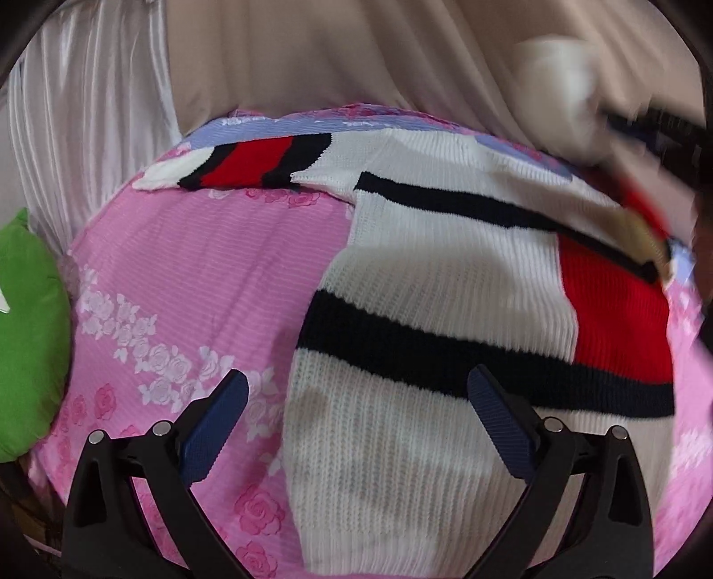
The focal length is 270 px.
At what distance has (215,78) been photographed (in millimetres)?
420

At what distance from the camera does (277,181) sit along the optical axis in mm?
355

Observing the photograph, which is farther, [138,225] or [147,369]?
[138,225]

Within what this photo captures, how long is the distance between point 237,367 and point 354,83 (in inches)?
20.78

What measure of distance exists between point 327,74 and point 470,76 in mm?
280

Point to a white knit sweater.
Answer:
(444, 290)

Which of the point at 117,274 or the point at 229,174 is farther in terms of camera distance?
the point at 229,174

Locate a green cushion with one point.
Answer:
(26, 334)

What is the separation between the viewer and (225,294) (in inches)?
10.49

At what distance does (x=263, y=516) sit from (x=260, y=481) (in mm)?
31

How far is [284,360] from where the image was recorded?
22.7 centimetres

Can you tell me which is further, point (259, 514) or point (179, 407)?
point (179, 407)

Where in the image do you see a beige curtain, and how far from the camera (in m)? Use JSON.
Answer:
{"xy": [356, 58], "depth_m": 0.374}

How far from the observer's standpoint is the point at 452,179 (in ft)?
1.056

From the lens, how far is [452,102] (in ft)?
1.171

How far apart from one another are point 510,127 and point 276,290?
1.516 feet

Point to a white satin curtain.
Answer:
[89, 112]

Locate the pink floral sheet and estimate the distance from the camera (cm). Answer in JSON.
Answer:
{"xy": [199, 275], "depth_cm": 28.1}

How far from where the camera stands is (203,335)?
241 millimetres

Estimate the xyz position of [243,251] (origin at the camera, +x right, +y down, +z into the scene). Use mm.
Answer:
(-126, -47, 298)

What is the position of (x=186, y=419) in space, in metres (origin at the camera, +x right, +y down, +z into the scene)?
(-0.053, 0.041, 0.070)

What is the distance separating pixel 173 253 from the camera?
0.304 meters
